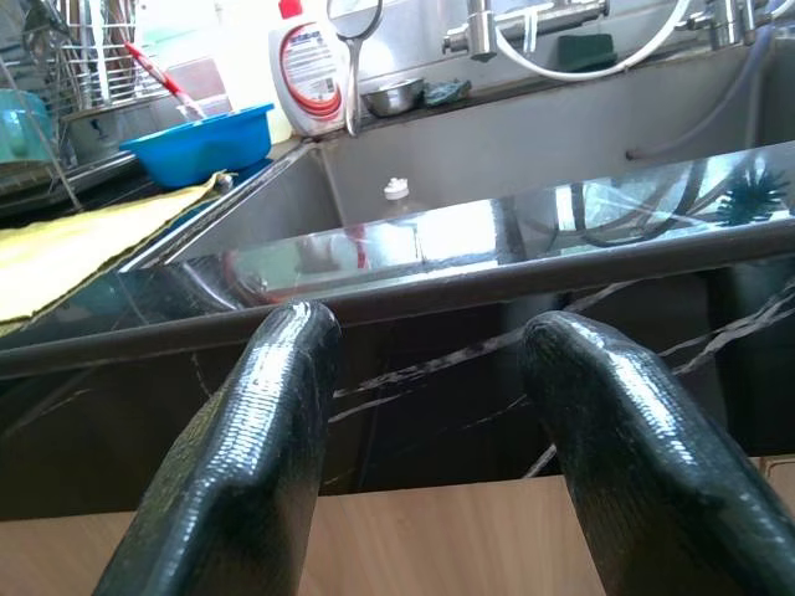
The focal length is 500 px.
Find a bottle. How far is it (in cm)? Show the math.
Location: (307, 65)
Edges: (272, 68), (343, 68)
Size in pixels = 343 - 272 = 71 px
Physical size ≈ 8.7 cm
Distance from the camera = focal length · physical size / size in pixels = 500 · 8.7 / 71 = 61.3 cm
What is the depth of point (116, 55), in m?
0.586
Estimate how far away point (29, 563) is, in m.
0.338
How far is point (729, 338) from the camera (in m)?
0.173
